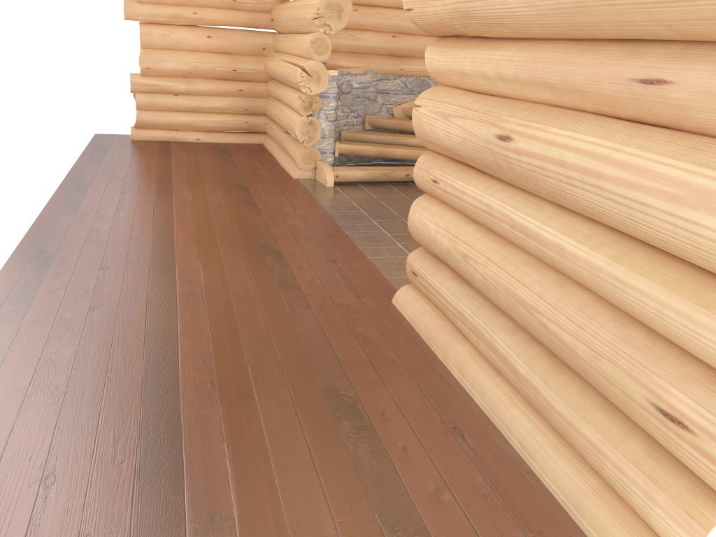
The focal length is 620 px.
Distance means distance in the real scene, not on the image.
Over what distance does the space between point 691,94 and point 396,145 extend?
760cm

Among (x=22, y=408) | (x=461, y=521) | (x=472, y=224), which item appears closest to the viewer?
(x=461, y=521)

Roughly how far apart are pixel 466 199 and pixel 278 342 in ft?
4.95

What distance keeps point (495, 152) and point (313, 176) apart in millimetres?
5827

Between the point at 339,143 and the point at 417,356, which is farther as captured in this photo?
the point at 339,143

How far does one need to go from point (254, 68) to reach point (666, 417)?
33.3ft

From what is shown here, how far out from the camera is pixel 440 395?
3559 mm

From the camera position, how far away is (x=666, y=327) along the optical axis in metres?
2.25

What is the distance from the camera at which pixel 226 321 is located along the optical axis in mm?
4280

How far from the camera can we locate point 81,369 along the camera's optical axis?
11.7ft

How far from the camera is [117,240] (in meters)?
5.75

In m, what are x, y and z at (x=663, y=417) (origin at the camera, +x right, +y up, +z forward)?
(1.10, -0.53, 2.22)

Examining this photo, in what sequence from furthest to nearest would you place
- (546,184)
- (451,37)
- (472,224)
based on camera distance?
(451,37) → (472,224) → (546,184)

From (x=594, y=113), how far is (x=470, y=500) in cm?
185

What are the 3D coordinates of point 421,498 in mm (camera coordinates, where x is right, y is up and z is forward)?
(278, -1014, 2728)

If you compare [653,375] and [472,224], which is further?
[472,224]

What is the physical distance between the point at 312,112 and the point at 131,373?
18.9ft

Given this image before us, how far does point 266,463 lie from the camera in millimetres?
2886

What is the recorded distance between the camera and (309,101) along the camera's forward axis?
853 centimetres

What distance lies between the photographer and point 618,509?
8.34ft

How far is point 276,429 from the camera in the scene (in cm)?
314

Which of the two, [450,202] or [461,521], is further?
[450,202]

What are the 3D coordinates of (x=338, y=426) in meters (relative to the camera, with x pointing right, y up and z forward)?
(-0.10, -0.82, 3.20)
